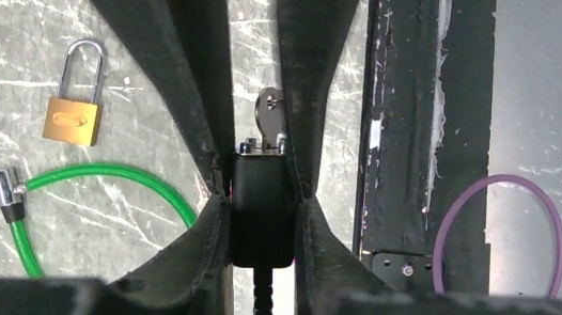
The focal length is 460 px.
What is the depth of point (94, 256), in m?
0.499
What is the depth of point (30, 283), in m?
0.035
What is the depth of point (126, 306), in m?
0.042
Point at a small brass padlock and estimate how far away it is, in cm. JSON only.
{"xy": [74, 115], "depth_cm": 49.3}
